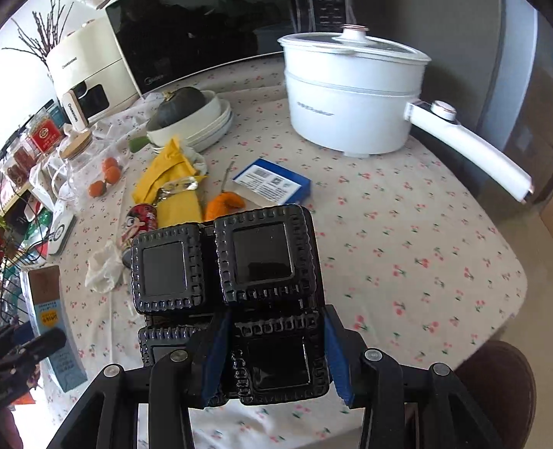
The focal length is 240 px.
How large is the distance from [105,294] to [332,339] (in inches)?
12.73

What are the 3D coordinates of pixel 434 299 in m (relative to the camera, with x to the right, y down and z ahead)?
(0.167, 0.074, 0.200)

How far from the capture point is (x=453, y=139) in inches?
9.36

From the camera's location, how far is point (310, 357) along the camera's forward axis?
9.6cm

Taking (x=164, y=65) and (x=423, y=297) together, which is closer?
(x=423, y=297)

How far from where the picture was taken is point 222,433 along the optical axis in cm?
14.8

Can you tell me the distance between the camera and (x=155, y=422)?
4.0 cm

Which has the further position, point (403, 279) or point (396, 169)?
point (396, 169)

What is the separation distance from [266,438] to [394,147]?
16.42 inches

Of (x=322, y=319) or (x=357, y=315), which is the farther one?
(x=357, y=315)

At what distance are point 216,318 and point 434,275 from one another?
9.31 inches

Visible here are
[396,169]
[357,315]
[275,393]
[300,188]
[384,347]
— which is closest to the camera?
[275,393]

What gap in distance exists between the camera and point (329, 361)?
87 mm

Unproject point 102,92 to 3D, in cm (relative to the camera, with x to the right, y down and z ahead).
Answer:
(-41.9, -34.1, 39.5)

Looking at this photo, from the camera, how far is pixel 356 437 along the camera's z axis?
135 mm

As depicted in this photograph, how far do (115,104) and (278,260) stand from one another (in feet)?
2.021

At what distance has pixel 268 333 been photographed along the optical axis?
100 millimetres

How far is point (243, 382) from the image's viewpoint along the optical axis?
93mm

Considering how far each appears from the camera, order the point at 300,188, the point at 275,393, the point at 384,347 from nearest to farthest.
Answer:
the point at 275,393 → the point at 384,347 → the point at 300,188

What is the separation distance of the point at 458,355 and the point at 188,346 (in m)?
0.246

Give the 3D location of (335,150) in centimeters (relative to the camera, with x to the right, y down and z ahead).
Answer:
(9.1, -11.7, 34.9)

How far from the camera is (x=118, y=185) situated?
0.408 m

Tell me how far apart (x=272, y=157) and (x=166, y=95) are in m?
0.245
